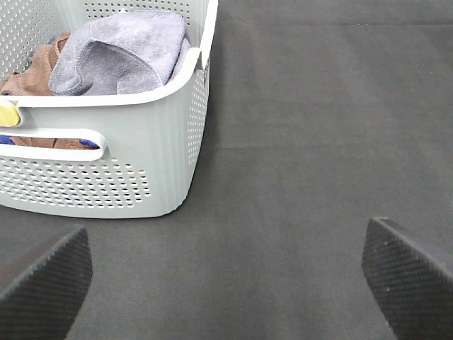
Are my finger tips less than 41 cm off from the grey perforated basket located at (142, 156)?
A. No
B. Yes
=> B
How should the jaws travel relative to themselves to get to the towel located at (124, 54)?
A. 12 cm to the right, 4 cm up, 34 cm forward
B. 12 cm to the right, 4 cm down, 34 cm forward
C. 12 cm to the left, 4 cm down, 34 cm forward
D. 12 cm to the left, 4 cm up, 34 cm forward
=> D
